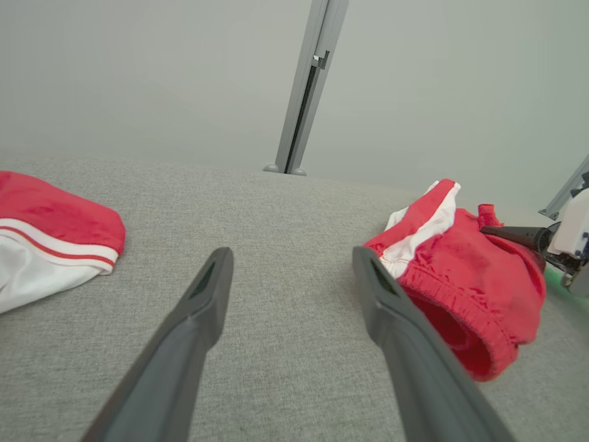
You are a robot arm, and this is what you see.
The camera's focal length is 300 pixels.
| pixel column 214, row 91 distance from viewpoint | 24 in. |
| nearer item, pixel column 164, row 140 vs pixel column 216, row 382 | Pixel column 216, row 382. |
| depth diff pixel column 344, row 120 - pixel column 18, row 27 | 9 in. |
